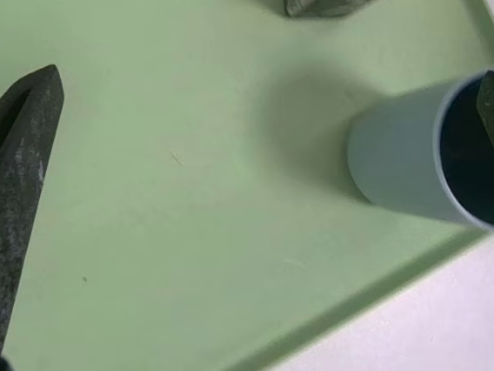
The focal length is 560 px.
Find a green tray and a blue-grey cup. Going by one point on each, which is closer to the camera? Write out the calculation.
Green tray: at (212, 248), depth ≈ 31.4 cm
Blue-grey cup: at (421, 157), depth ≈ 24.5 cm
Depths: 24.5 < 31.4
Closer to the camera: blue-grey cup
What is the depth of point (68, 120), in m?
0.305
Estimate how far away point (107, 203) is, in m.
0.304
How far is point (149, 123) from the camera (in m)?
0.314
